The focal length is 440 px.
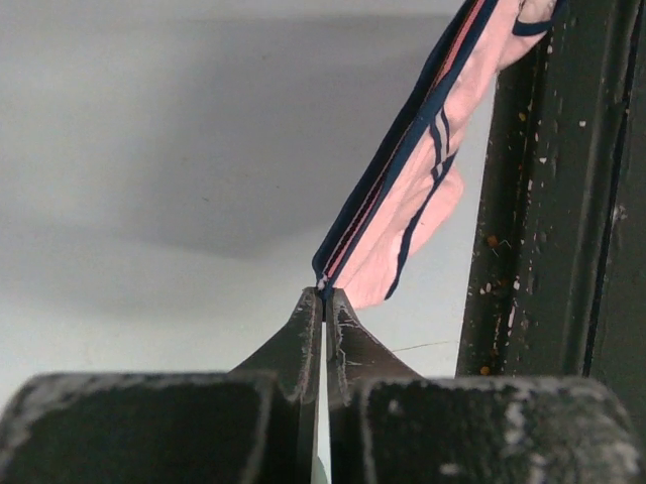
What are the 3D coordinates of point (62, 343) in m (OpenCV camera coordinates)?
(-0.230, 0.090, 0.384)

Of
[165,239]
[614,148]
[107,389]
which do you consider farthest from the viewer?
[165,239]

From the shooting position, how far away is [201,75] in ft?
1.208

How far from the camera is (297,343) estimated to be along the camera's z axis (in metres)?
0.095

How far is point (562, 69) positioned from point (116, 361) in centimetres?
43.1

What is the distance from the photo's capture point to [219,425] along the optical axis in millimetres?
32

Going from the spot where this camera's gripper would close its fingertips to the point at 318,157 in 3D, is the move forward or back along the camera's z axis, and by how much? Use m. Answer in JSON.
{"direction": "forward", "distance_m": 0.202}

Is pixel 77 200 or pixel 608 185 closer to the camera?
pixel 608 185

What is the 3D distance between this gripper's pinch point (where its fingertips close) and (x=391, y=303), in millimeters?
200

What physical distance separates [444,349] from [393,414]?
0.322 meters

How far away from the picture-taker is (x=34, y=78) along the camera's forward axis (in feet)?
1.290

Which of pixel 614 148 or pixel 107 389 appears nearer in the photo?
pixel 107 389

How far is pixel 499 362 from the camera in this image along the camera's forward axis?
1.069 ft

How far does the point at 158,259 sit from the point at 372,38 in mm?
254

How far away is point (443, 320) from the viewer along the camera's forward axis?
0.334 meters

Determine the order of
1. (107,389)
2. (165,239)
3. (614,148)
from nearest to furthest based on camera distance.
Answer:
(107,389) → (614,148) → (165,239)

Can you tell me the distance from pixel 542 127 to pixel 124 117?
1.125 feet

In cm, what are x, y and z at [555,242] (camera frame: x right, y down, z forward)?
(17.4, 0.0, 31.9)

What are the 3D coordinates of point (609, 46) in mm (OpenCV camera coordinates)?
(212, -145, 315)

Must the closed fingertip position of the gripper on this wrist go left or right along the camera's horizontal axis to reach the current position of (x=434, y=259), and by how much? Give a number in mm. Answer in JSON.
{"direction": "right", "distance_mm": 86}

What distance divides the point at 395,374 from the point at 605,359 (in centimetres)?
30.9

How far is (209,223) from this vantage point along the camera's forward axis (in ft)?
1.197

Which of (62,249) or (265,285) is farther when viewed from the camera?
(62,249)

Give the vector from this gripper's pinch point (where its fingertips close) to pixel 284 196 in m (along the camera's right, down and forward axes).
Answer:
(-0.033, -0.057, 0.206)

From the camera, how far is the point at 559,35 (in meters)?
0.322

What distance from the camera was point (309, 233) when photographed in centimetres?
35.2

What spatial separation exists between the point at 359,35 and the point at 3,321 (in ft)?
1.312
